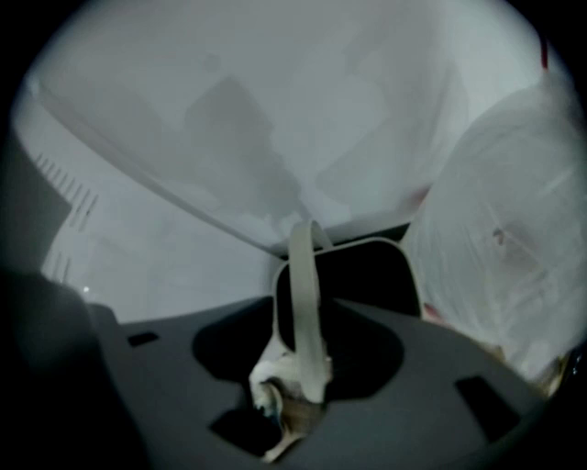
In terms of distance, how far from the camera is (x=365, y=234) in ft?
1.077

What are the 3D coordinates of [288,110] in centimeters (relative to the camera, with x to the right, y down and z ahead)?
(-0.7, -10.6, 9.7)

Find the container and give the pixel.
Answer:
(514, 240)

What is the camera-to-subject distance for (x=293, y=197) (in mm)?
202

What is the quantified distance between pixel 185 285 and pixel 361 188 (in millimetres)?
293

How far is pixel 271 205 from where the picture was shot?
0.704ft

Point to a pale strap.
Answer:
(304, 294)

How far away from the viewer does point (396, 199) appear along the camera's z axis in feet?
0.678

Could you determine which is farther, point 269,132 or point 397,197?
point 397,197

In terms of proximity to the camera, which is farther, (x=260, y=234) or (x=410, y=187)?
(x=260, y=234)

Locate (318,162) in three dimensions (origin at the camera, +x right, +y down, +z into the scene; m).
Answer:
(0.026, -0.080, 0.149)

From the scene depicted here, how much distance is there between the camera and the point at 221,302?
8.29 inches

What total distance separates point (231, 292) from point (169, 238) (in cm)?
14.3

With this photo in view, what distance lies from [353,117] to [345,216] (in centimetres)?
17.2

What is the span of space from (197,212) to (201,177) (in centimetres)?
8.2

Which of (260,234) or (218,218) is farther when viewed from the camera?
(260,234)

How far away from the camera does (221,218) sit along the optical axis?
23.7 cm

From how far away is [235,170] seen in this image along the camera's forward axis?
0.495 feet

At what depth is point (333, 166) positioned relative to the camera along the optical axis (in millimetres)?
153
